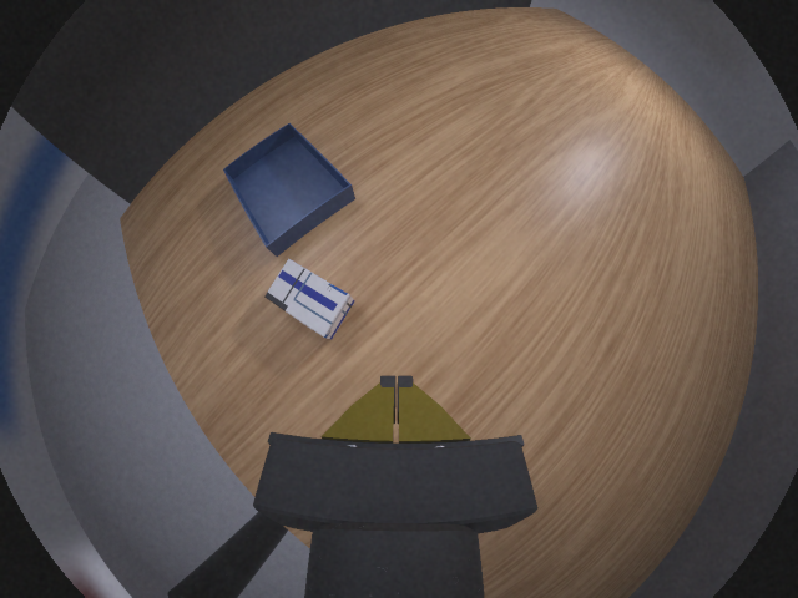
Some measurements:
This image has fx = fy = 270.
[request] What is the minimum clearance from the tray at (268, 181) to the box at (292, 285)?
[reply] About 2.5 cm.
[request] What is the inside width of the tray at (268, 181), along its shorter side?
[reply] About 9.3 cm.
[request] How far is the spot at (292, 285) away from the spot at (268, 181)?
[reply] About 14.7 cm.
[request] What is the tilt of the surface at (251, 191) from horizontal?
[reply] About 0 degrees.
